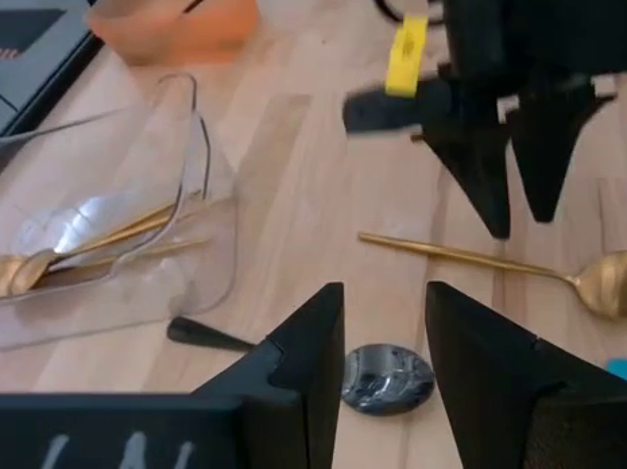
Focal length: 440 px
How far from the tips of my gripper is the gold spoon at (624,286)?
8.8 in

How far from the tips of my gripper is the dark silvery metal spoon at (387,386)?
6.5 in

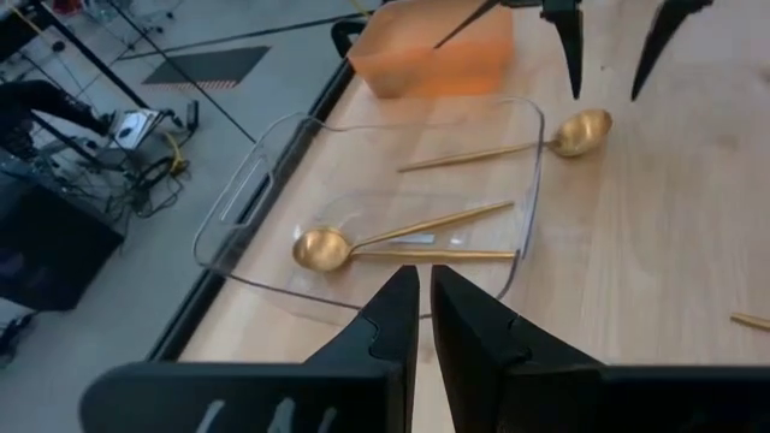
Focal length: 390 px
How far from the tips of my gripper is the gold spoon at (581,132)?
11.7 in

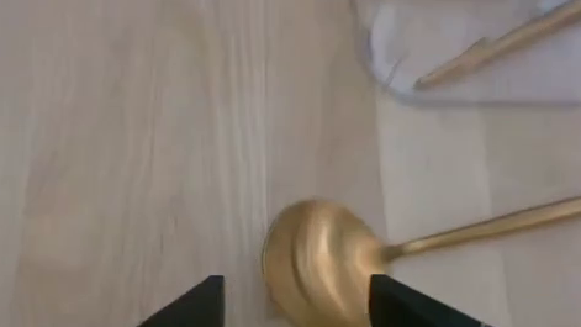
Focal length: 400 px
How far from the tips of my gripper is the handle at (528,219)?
4.6 in

